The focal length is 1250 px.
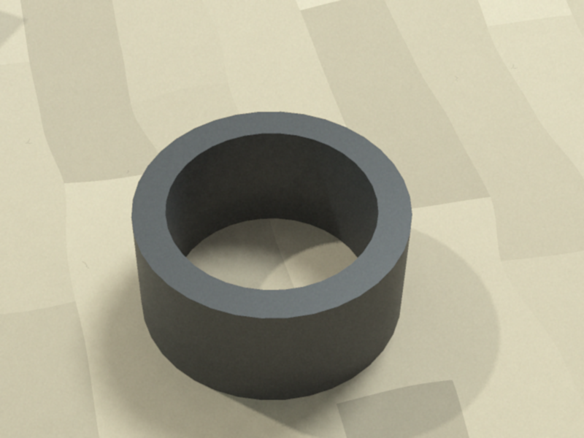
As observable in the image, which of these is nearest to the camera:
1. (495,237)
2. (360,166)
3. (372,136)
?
(360,166)

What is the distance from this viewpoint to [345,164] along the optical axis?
46.6 centimetres

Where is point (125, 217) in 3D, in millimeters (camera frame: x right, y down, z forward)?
(-68, 0, 505)

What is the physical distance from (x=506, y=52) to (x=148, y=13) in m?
0.17

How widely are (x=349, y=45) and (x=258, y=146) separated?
0.406ft

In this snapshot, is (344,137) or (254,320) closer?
(254,320)

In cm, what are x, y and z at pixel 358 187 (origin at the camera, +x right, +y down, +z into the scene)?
(2.5, -1.2, 46.6)

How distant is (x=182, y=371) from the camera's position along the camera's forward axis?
0.45m

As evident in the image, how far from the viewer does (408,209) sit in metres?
0.45

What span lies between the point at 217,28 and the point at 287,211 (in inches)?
4.93

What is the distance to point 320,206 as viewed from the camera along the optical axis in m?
0.49

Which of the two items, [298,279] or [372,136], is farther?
[372,136]

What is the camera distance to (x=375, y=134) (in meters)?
0.54

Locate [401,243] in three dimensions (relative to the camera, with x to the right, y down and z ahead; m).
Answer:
(0.038, 0.009, 0.434)

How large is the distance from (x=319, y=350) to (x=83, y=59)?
0.694ft

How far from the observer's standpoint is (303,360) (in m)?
0.43

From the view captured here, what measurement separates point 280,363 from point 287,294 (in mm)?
28

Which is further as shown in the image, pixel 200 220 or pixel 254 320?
pixel 200 220

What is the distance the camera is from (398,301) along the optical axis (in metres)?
0.45

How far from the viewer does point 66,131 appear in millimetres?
538

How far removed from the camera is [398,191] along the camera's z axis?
451 millimetres

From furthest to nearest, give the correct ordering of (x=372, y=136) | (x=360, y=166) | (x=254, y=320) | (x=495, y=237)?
1. (x=372, y=136)
2. (x=495, y=237)
3. (x=360, y=166)
4. (x=254, y=320)

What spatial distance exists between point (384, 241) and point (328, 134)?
0.06m
